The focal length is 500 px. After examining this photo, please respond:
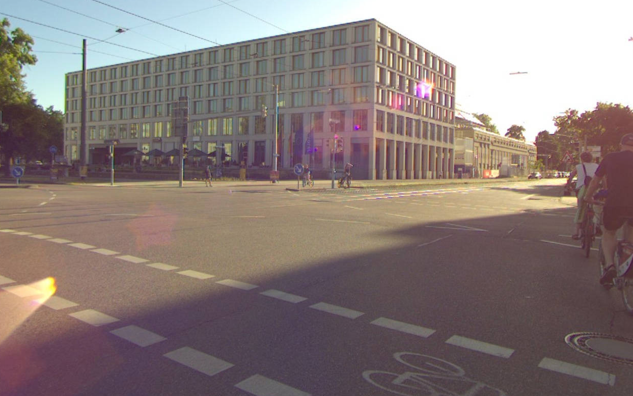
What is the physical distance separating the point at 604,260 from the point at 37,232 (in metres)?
8.86

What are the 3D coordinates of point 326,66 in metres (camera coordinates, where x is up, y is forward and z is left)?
(19.77, 77.96, -1.57)

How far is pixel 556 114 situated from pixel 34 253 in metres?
61.7

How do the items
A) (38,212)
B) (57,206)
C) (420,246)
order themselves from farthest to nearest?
(57,206)
(38,212)
(420,246)

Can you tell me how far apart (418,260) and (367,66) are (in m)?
69.6

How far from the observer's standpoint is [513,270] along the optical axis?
733 centimetres

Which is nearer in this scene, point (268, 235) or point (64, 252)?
point (64, 252)

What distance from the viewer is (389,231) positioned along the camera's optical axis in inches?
421

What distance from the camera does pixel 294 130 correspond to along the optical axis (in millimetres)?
73888

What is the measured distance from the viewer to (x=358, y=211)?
14744mm

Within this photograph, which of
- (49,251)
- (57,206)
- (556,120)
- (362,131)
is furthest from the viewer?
(362,131)

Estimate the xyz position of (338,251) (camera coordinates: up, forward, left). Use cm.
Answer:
(-81, 820, -35)

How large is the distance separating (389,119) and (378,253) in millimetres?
74284

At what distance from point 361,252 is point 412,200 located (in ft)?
43.9

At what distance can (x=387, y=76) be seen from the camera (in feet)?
263

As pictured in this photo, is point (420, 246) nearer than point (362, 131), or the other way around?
point (420, 246)

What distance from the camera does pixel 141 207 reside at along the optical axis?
14.9m

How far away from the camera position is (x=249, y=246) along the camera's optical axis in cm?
845

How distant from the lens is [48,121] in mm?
48930

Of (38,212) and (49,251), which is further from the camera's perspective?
(38,212)

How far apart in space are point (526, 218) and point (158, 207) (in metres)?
10.6

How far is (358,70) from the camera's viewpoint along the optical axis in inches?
2973

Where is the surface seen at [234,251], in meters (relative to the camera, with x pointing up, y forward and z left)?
(-0.80, 7.88, 1.31)
